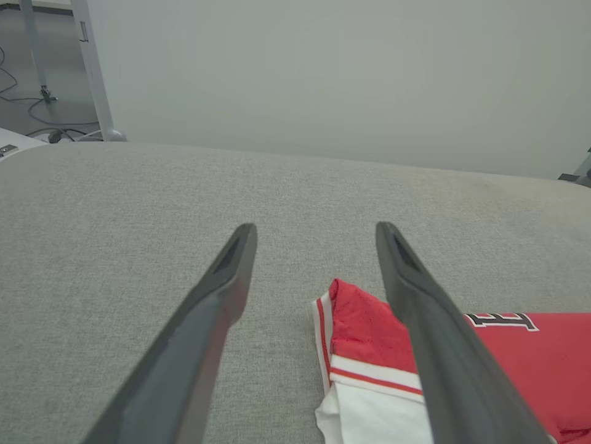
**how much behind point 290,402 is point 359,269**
Point 359,269 is farther by 85 mm.

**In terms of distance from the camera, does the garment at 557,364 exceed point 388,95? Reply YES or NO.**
NO

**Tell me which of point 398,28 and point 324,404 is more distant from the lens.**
Point 398,28 is more distant.

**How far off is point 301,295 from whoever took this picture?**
Around 253 mm.

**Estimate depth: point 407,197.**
I'd say 391 mm.

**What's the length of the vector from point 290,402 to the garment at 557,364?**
Roughly 222 mm in a straight line.

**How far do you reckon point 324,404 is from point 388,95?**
I get 552 mm.

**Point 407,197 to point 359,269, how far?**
roughly 160 mm

